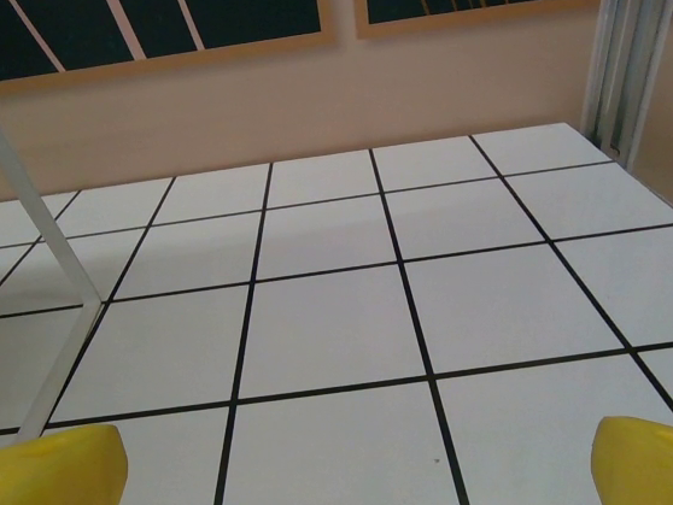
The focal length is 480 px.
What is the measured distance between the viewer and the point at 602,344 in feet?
0.779

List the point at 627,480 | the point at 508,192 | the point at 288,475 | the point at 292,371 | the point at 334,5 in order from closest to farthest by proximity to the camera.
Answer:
the point at 627,480, the point at 288,475, the point at 292,371, the point at 508,192, the point at 334,5

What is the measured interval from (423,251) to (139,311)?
193 millimetres

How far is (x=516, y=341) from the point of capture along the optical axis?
24.7 cm

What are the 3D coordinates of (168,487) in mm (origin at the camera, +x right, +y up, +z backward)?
(-74, -103, -204)

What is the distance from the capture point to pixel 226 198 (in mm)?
432

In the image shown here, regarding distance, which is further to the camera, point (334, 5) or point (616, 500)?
point (334, 5)

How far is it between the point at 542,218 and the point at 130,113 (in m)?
0.380

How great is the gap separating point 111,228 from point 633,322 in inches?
15.55

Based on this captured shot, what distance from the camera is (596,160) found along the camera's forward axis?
15.69 inches

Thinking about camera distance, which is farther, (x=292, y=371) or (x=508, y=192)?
(x=508, y=192)

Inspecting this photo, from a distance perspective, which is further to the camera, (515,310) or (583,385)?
(515,310)

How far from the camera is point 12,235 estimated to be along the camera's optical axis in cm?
42.7

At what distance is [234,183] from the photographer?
1.491ft

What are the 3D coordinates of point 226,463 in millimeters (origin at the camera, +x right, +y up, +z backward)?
(-50, -95, -210)

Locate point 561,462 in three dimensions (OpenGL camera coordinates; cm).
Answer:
(9.2, -8.6, -18.9)

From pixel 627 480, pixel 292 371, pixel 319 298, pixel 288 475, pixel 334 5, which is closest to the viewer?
pixel 627 480

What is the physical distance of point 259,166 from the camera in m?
0.482

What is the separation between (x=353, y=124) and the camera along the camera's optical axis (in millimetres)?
478

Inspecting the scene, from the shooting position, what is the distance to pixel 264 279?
0.323m

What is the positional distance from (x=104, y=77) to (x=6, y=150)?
0.686 ft

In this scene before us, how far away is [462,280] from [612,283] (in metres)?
0.085

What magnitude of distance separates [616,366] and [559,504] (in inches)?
3.19
